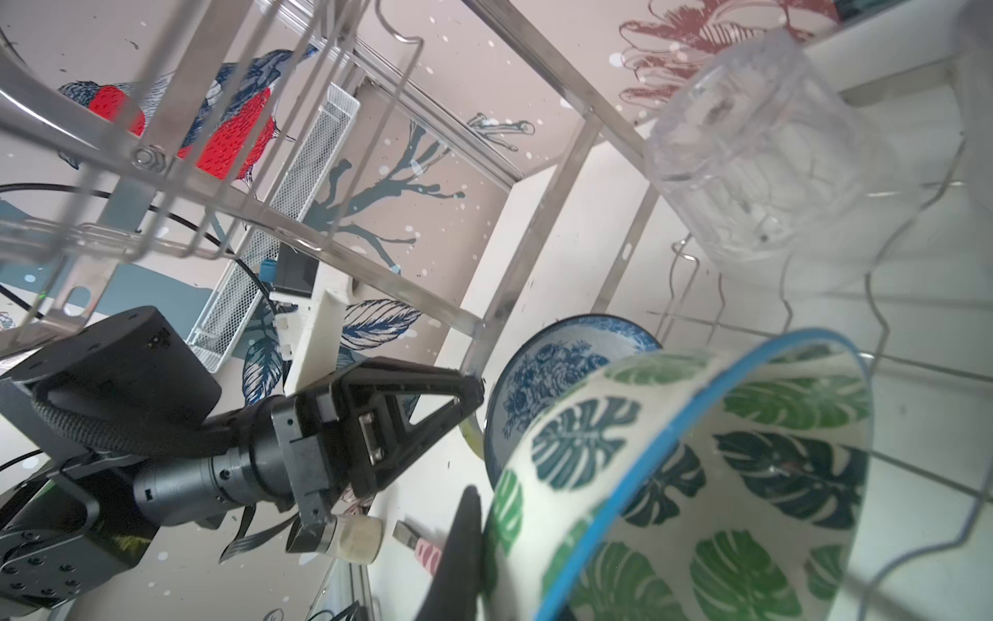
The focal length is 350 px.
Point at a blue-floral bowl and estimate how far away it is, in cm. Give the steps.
Location: (584, 341)
Endpoints: (484, 435), (624, 319)
Apparent size = √((624 - 484)² + (435 - 319)²) = 182 px
Real size ≈ 10.3 cm
Distance = focal length × real size / apparent size = 350 × 10.3 / 182 = 19.8 cm
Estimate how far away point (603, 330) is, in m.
0.20
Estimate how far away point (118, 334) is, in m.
0.17
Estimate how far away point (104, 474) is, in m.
0.20
